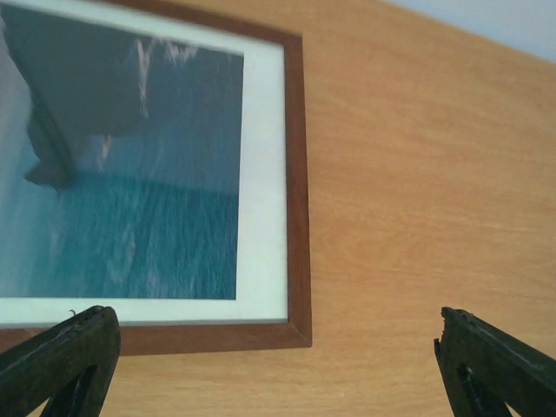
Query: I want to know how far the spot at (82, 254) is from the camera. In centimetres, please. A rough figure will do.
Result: 27 cm.
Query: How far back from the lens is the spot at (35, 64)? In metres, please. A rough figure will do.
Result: 0.30 m.
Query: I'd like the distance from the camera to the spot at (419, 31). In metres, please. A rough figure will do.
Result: 0.48 m.
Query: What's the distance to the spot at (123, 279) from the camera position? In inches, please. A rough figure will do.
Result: 11 in.
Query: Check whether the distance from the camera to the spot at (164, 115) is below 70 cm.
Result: Yep.
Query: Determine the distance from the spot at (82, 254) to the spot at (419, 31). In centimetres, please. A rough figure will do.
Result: 50 cm.
